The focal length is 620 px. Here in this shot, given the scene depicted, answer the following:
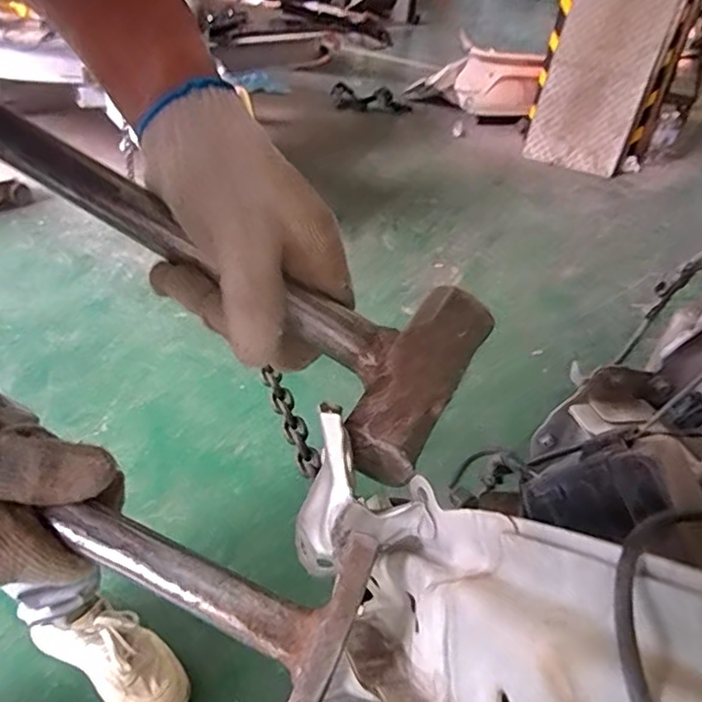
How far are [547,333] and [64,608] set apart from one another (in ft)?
5.023

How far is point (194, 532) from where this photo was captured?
1.114 meters

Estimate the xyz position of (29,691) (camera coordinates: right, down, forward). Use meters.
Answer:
(-0.454, 0.480, 0.826)

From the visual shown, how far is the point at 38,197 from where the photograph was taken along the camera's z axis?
85.69 inches

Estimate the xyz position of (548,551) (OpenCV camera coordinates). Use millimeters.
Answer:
(65, 67, 203)

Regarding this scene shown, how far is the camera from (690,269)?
26.21 inches

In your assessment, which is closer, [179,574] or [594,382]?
[179,574]

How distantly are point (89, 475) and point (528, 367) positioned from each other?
1638mm

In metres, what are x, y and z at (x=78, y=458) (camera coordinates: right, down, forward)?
(-0.122, 0.048, 0.269)

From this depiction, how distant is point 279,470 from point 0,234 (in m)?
1.340

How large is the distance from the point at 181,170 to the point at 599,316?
194.0cm

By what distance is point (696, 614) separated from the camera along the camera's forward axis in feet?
0.472

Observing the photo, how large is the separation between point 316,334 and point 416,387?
5.9 centimetres

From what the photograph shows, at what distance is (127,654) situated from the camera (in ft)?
2.673

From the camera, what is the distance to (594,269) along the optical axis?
250.9 centimetres

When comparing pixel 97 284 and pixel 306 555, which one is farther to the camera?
pixel 97 284

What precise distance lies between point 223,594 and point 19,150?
24.2 centimetres

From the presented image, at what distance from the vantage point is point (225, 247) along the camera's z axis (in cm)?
28.0

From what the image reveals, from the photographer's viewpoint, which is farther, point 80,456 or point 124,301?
point 124,301

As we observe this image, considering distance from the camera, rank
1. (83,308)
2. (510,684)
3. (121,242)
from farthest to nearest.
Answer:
(121,242) > (83,308) > (510,684)

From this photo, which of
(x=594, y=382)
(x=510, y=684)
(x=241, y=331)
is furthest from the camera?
(x=594, y=382)

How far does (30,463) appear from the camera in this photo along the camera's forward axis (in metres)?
0.258

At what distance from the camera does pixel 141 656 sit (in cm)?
82.3
